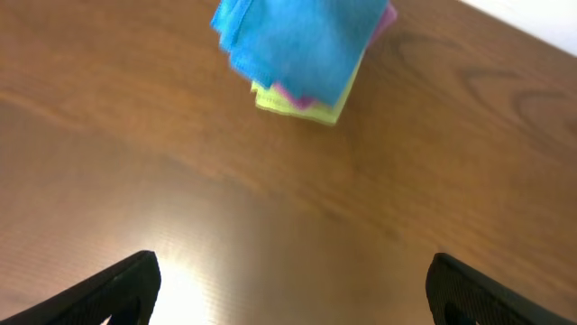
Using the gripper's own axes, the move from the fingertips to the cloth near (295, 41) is 0.2 inches to the right, 2.1 inches up and 8.9 inches forward.
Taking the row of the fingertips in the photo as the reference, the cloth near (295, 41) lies above it.
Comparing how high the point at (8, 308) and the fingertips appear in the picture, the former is lower.
